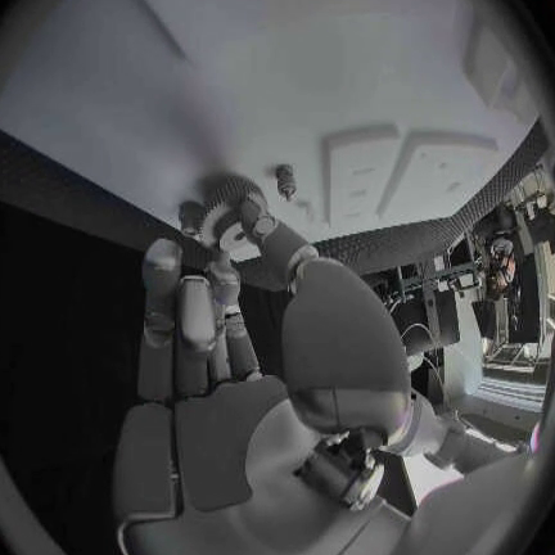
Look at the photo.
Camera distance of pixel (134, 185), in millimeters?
98 millimeters

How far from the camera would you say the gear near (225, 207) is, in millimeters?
115 millimeters

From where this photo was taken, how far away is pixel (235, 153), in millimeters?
101 millimeters

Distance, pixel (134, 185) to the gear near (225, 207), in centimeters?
7.8 centimeters

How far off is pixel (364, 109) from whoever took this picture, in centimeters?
7.6 centimeters

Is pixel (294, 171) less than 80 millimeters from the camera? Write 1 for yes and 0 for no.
0

